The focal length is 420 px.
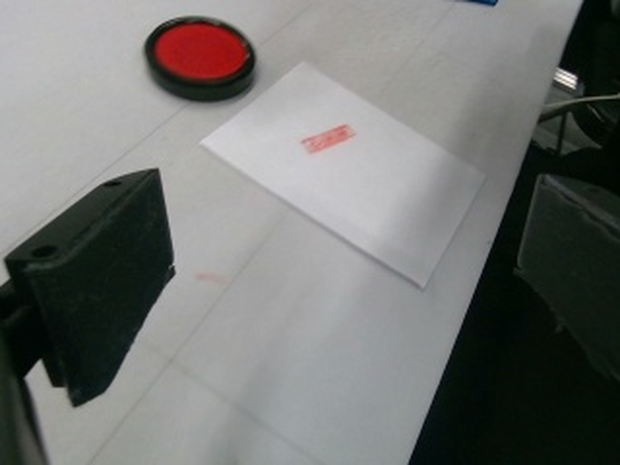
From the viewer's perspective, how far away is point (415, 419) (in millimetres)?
186

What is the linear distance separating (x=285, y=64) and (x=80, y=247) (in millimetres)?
256

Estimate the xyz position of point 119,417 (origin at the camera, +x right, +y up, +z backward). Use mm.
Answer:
(-75, -73, -167)

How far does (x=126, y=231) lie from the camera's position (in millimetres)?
81

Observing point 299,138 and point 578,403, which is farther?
point 299,138

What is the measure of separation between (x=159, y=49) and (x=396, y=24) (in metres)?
0.193

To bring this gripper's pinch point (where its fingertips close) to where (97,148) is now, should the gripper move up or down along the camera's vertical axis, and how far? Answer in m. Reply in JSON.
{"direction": "up", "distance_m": 0.041}

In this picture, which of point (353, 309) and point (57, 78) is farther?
point (57, 78)

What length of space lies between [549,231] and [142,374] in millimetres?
161

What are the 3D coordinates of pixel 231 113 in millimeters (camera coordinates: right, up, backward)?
(-49, 74, -262)

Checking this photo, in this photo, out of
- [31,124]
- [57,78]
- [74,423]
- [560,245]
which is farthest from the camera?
[57,78]

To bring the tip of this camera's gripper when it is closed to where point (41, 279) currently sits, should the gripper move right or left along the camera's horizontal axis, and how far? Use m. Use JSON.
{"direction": "left", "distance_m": 0.047}

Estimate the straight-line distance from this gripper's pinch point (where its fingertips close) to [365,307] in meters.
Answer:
0.112

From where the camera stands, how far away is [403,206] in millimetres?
248

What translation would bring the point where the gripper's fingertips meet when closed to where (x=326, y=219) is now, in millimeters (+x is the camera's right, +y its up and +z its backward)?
(2, 2, -125)

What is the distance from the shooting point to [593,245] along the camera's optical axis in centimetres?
7.5

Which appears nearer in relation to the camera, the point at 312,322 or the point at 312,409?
the point at 312,409

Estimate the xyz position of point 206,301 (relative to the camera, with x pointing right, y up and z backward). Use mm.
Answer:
(-48, -32, -197)

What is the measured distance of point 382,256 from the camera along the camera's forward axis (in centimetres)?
22.6

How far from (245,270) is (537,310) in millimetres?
159

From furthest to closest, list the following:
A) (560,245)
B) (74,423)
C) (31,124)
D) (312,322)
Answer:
(31,124)
(312,322)
(74,423)
(560,245)

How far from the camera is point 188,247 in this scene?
0.210 meters

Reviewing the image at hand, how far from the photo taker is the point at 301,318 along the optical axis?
0.201m

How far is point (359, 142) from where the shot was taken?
0.268 meters

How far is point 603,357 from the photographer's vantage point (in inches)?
2.86

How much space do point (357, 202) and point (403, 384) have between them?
102 millimetres

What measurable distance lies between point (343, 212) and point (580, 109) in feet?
2.583
